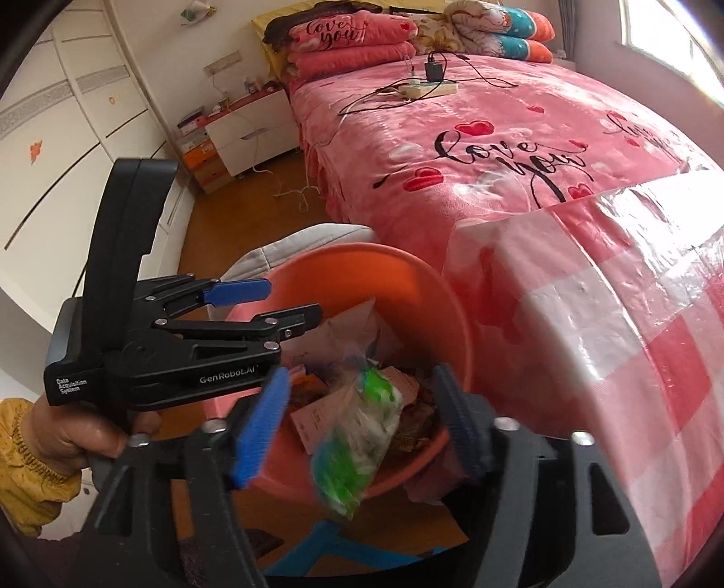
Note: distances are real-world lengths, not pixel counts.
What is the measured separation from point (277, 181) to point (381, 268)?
1400 mm

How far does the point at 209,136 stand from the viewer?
120.9 centimetres

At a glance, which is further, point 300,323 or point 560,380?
point 300,323

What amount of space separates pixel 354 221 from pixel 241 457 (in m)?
0.435

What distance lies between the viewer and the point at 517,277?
12.4 cm

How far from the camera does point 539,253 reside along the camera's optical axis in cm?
12.8

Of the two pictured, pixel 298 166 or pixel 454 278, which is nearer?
pixel 454 278

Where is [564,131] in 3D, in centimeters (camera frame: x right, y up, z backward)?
(41.7, 35.3, -38.9)

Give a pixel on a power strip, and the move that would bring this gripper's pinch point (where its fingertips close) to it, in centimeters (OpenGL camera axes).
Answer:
[430,91], offset (17.4, 59.7, -44.9)

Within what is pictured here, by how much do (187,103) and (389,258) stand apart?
204.3 cm

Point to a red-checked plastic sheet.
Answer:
[634,339]

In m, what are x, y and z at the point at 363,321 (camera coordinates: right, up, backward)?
(-0.002, -0.022, -0.275)

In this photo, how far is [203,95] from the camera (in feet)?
4.076

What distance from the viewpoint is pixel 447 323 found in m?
0.196

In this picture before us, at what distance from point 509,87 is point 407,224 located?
75.4 centimetres

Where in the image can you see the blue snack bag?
(358,439)

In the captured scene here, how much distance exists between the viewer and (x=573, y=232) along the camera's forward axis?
129 millimetres

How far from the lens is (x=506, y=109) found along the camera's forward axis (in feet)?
1.571

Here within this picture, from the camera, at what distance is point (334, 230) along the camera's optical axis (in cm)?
33.3

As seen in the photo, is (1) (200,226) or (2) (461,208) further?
(1) (200,226)
